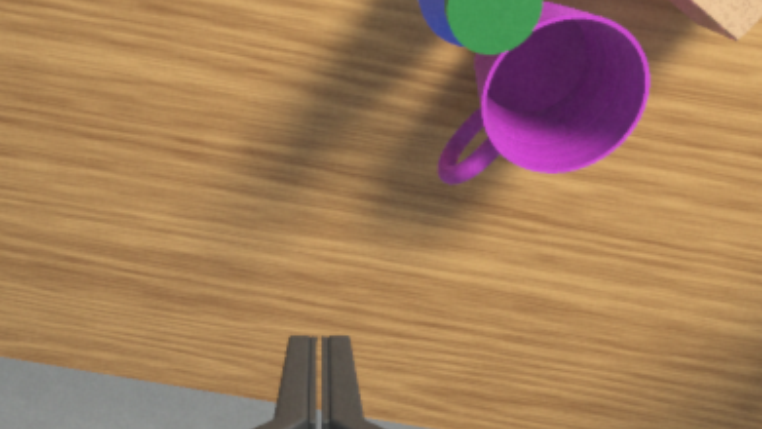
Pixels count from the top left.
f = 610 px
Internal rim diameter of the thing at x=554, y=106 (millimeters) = 69
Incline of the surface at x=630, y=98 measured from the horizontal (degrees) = 86
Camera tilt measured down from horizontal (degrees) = 62
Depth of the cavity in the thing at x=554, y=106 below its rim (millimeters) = 68
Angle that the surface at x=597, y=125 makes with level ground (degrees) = 85
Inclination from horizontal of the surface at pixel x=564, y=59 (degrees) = 0
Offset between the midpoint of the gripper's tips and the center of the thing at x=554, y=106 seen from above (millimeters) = 95
